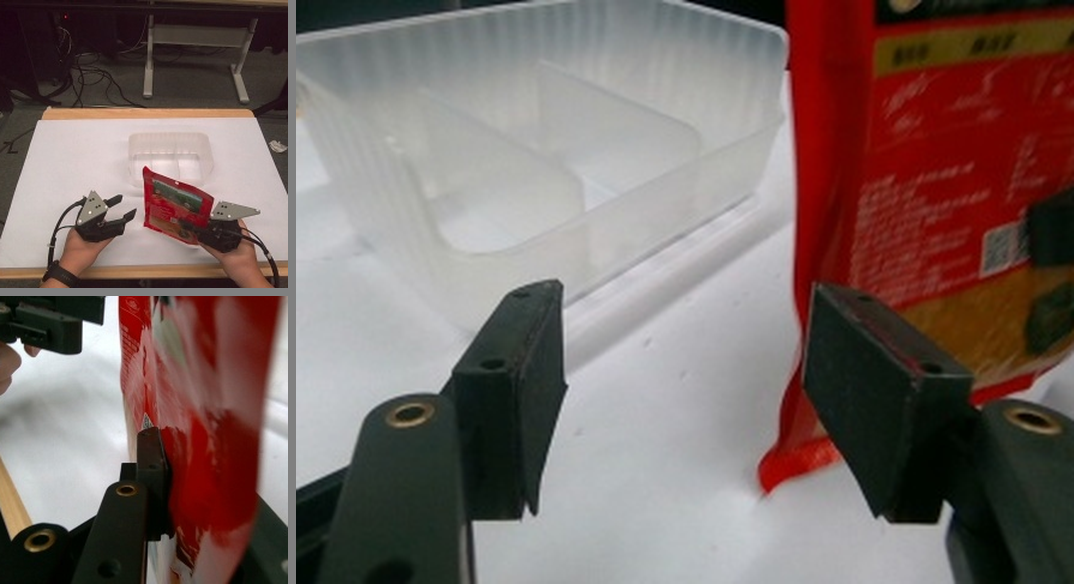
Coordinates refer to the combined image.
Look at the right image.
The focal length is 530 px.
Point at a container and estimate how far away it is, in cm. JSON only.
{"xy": [533, 156], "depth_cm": 22.6}
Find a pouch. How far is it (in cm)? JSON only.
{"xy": [958, 183], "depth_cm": 14.2}
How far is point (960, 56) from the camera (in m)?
0.12
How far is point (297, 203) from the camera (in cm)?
29.7
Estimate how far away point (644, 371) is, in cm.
22.2
